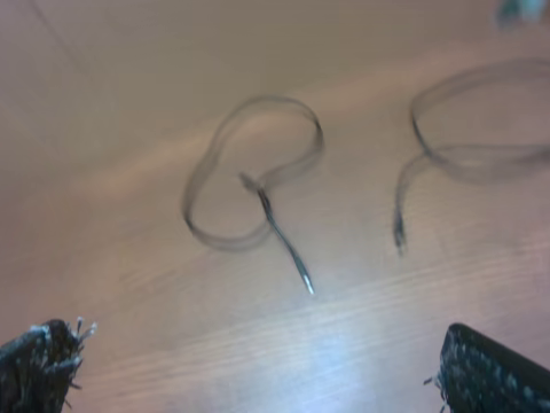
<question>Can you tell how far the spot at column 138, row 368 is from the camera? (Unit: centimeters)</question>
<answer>around 48.0 centimeters</answer>
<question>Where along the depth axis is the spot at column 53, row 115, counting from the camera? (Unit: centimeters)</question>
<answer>around 59.0 centimeters</answer>
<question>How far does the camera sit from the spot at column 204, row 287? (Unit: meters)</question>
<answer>around 0.517 meters</answer>
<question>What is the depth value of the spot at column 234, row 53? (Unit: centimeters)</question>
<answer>around 58.4 centimeters</answer>
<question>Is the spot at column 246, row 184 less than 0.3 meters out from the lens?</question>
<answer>nope</answer>
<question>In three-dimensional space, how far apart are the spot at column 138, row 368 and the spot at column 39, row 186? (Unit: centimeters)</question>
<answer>around 42.3 centimeters</answer>
